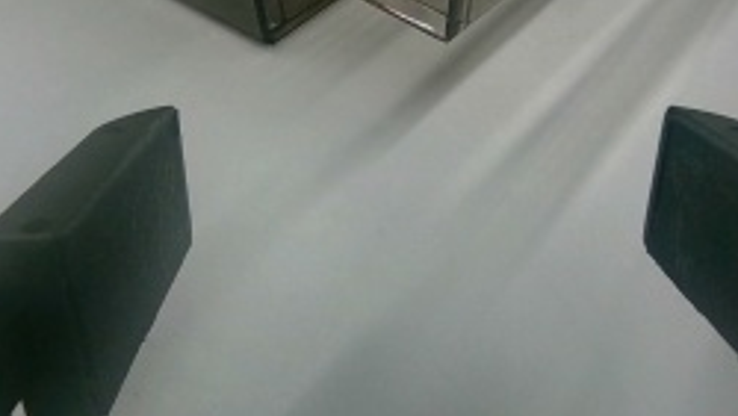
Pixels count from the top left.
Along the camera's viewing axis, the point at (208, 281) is 14 centimeters out.
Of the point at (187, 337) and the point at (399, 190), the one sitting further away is the point at (399, 190).
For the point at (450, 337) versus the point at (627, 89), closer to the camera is the point at (450, 337).
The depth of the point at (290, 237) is 15 centimeters.
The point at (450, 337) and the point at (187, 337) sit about 5 centimeters from each other.
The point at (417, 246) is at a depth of 15 centimeters.
